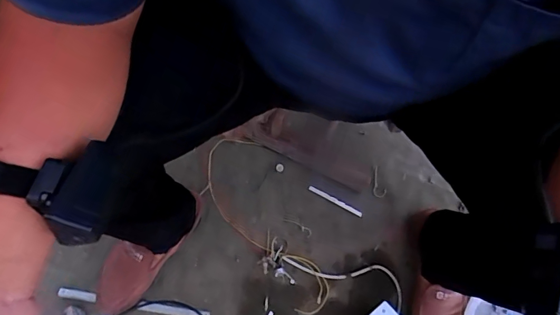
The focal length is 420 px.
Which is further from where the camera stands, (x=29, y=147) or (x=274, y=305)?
(x=274, y=305)

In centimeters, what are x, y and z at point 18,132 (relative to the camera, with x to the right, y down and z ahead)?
(-17.5, -1.7, 28.0)

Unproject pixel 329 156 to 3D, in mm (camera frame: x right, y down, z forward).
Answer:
(99, -3, 844)

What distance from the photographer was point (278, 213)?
2.661ft

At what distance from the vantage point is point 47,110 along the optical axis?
290 millimetres

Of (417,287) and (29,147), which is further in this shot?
(417,287)

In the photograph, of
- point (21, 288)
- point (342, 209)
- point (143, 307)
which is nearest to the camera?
point (21, 288)

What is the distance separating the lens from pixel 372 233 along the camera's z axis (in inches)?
31.85

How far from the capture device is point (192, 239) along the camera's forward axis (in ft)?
2.62

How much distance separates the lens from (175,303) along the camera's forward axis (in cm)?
75.4

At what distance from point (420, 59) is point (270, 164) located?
1.841 ft

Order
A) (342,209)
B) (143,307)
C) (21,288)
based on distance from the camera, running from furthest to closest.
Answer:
(342,209), (143,307), (21,288)

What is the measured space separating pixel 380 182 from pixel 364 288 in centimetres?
20.8

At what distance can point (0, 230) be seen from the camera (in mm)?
266

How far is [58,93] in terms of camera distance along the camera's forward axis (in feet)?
0.97

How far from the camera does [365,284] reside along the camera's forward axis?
0.77 metres

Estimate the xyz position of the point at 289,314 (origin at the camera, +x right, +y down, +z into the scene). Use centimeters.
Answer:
(1.7, 28.3, 75.6)

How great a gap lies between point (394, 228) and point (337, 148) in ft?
0.63

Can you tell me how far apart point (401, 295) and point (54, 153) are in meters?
0.65

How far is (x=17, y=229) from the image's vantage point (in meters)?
0.27

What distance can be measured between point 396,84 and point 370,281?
20.57 inches

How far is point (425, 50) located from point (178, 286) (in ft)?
2.08

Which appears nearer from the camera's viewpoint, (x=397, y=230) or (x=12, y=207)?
(x=12, y=207)
